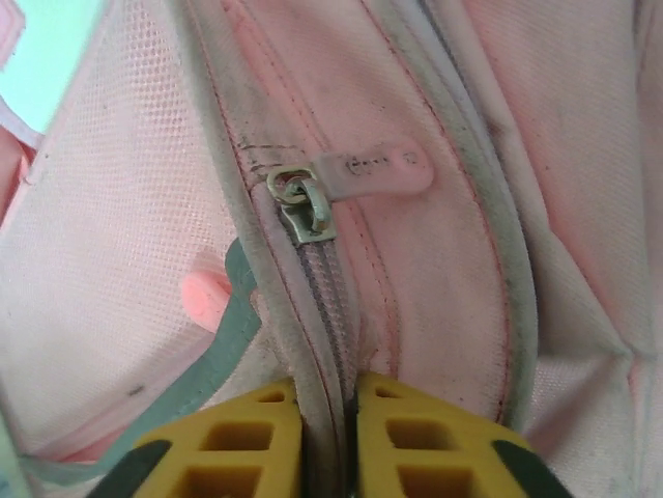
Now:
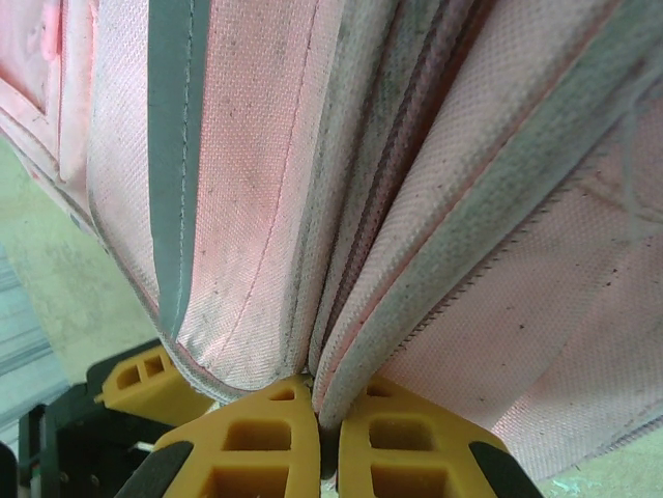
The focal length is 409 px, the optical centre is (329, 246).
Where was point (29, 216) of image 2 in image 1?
out of view
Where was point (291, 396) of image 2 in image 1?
on the gripper
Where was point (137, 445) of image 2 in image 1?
out of view
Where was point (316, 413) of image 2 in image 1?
on the gripper
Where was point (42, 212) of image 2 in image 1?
out of view
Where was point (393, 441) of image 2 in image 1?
on the gripper
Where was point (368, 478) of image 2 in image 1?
on the gripper
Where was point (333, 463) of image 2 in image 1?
on the gripper
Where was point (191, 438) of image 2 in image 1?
on the gripper
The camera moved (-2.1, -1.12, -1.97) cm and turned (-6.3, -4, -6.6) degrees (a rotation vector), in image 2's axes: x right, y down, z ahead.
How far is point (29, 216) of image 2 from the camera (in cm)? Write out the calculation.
Match in image 1: out of view, so can't triangulate
Estimated depth ≈ 47.8 cm
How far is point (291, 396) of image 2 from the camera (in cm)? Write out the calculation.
Match in image 1: it moves with the camera, so can't triangulate
Estimated depth ≈ 8.1 cm
